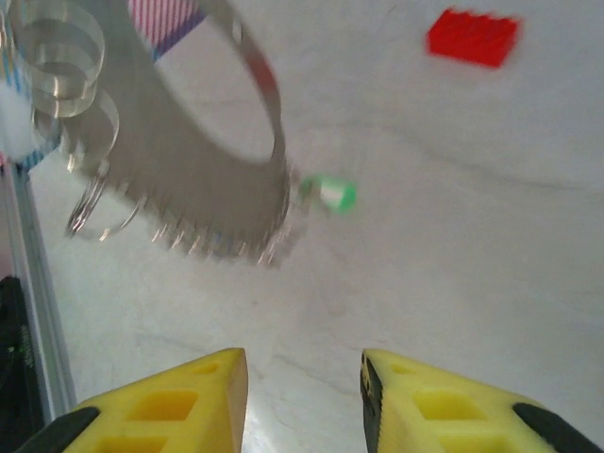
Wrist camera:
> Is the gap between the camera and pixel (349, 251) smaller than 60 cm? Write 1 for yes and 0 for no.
1
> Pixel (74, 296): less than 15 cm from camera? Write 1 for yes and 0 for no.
0
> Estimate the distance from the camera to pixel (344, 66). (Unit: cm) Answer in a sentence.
The depth is 35 cm.
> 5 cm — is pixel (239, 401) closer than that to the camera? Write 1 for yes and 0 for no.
0
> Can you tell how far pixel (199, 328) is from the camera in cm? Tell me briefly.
About 30 cm.
